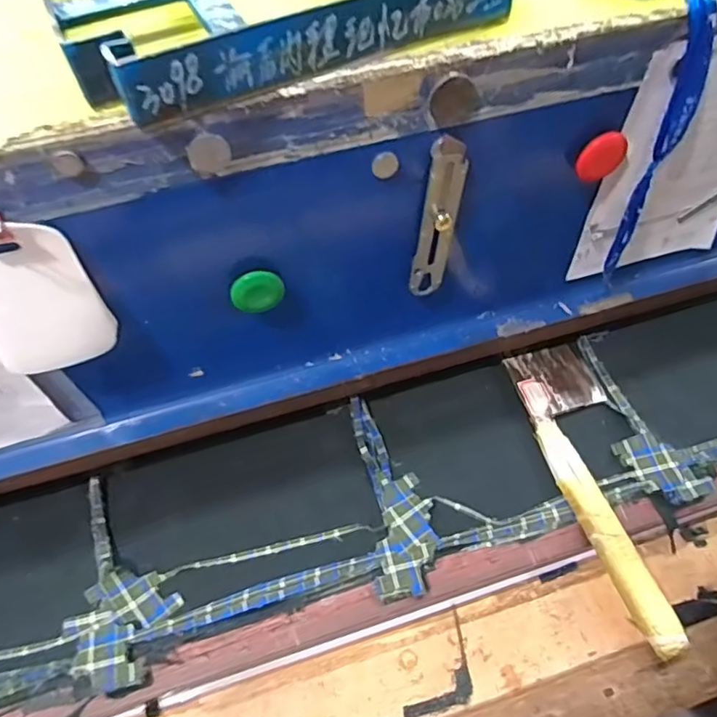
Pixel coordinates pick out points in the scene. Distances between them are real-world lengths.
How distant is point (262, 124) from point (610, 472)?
433 millimetres

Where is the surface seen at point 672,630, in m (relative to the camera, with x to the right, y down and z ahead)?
(0.251, 0.219, 0.424)

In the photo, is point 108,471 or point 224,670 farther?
point 108,471

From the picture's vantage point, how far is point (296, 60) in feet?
1.015

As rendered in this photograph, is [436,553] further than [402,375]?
No

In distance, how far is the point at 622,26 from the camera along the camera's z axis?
352mm

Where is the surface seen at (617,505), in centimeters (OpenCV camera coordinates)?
(24.2, 13.9, 50.5)

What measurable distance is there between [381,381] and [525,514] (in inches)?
7.25

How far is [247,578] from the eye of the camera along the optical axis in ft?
1.601

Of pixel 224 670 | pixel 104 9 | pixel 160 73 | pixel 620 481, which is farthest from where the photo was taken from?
pixel 620 481

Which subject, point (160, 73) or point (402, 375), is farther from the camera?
point (402, 375)

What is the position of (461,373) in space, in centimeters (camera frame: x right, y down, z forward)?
(11.1, 1.9, 59.3)

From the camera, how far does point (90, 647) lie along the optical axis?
45.3cm

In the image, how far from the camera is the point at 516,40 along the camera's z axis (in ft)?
1.130

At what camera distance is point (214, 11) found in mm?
319

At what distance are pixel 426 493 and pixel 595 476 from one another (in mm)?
165

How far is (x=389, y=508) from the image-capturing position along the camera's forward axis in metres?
0.511

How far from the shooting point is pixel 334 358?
0.534m

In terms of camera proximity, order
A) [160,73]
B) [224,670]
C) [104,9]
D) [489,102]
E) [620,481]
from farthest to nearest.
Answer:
[620,481] → [224,670] → [489,102] → [104,9] → [160,73]

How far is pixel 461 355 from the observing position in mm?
551

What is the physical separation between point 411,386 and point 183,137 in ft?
1.131

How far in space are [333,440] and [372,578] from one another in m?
0.149

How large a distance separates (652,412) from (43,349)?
0.634 metres
